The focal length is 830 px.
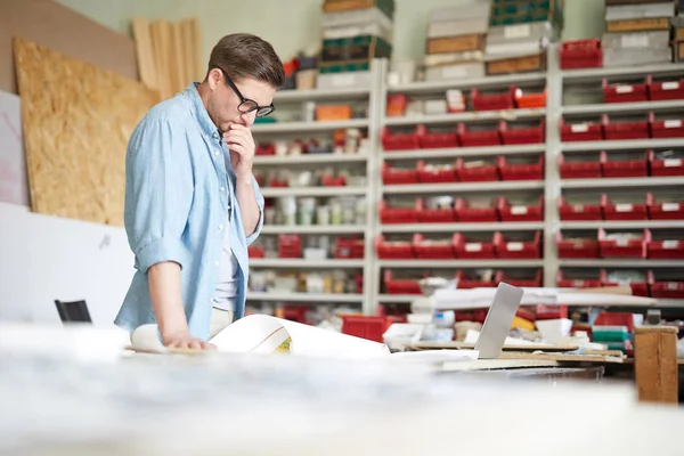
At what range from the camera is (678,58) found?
5000mm

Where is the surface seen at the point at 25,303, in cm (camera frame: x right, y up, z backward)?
(-174, -42, -458)

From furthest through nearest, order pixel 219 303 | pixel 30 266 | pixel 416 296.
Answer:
pixel 416 296
pixel 30 266
pixel 219 303

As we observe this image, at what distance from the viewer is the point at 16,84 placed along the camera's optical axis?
4.84 meters

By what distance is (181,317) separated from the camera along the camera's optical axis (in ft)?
5.20

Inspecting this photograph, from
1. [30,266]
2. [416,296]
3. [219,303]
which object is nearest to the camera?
[219,303]

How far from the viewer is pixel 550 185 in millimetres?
5254

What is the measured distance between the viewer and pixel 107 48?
5.70 meters

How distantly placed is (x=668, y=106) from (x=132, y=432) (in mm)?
5223

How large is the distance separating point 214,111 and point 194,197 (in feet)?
0.82

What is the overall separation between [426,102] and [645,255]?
1771 mm

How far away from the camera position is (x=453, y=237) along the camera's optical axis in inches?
213

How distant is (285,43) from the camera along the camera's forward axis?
6.42 m

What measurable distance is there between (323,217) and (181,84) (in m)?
1.53

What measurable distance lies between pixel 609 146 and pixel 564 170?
30 centimetres

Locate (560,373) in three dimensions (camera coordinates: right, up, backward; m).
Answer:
(0.45, -0.30, -1.70)

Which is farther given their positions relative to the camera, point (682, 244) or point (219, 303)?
point (682, 244)

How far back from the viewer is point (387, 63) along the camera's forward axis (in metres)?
5.81

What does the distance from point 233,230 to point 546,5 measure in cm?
399

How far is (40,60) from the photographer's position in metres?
4.98

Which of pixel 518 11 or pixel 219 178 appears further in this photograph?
pixel 518 11

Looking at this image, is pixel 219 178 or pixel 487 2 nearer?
pixel 219 178

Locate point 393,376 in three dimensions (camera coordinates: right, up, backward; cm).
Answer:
(4, -11, -61)
